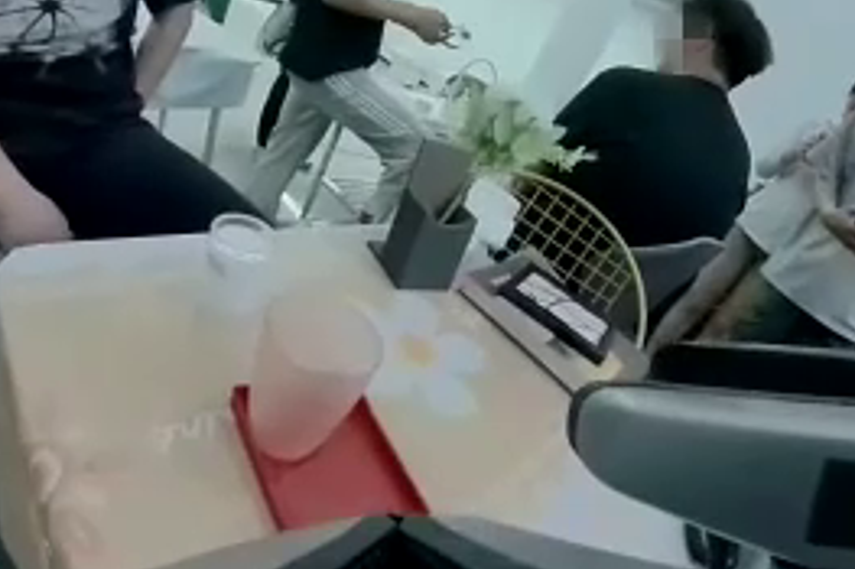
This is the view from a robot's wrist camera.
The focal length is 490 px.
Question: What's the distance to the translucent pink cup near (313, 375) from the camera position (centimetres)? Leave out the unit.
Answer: 26.7

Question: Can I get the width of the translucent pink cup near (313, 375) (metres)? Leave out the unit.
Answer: 0.067

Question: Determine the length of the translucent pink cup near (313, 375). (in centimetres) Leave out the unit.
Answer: 12.0

